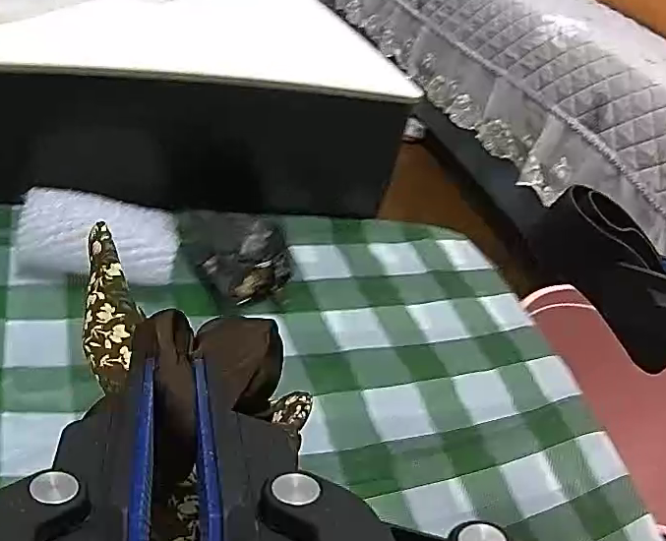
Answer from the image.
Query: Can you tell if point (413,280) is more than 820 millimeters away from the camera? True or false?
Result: false
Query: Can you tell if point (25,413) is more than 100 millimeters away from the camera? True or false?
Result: true
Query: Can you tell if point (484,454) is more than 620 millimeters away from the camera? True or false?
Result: false
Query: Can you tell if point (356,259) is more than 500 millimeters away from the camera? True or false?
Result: false
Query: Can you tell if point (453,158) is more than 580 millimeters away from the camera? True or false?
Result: true
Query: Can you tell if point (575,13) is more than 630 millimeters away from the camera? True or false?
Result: true
